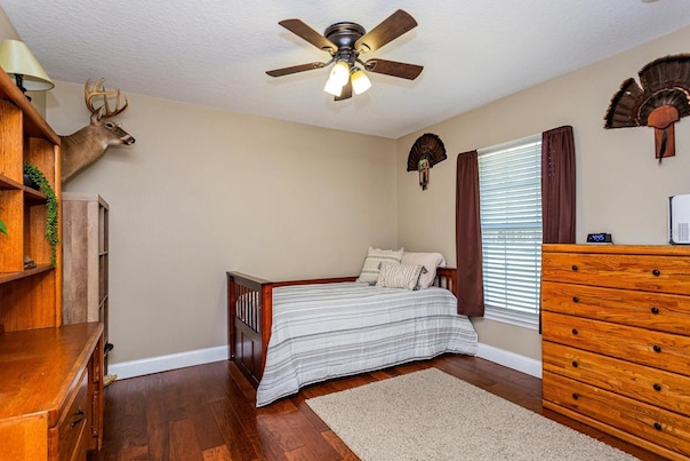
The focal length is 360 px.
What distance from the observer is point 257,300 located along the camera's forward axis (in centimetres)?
277

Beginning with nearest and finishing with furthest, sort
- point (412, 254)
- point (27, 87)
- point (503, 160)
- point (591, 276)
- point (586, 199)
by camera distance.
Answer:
point (27, 87) → point (591, 276) → point (586, 199) → point (503, 160) → point (412, 254)

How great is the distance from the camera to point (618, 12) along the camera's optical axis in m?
2.06

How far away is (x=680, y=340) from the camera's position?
1894 mm

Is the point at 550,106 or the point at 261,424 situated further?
the point at 550,106

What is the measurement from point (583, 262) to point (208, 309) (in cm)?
316

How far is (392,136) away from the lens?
4.65m

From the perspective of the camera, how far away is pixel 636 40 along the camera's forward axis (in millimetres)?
2381

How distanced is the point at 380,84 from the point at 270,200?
5.44ft

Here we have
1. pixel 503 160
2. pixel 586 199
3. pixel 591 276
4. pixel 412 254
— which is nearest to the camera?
pixel 591 276

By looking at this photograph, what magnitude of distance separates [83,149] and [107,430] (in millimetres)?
2033

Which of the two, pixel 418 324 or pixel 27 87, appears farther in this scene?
pixel 418 324

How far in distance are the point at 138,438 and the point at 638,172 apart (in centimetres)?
365

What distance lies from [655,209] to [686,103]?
661mm

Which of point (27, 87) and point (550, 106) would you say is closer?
point (27, 87)

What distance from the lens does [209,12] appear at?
2.01 metres

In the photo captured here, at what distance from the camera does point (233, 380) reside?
9.96 feet

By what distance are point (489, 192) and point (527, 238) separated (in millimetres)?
585

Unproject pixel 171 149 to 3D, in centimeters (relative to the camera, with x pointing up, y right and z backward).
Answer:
(76, -163, -336)

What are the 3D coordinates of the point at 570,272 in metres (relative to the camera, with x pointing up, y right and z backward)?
(-0.28, 1.50, -2.40)

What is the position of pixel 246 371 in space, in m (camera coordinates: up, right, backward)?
(-1.22, -0.86, -3.10)

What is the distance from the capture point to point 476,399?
8.59ft

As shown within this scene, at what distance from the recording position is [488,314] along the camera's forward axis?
138 inches
